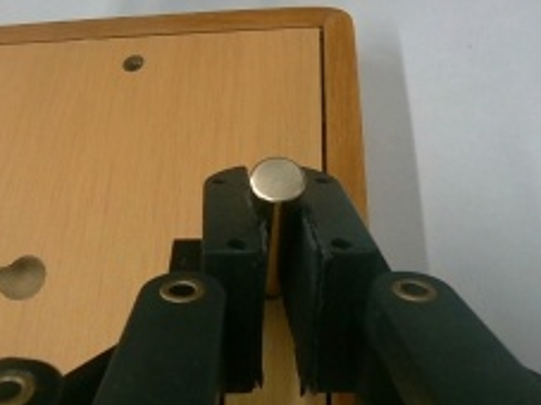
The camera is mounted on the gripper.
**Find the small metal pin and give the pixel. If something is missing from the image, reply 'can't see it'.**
277,179

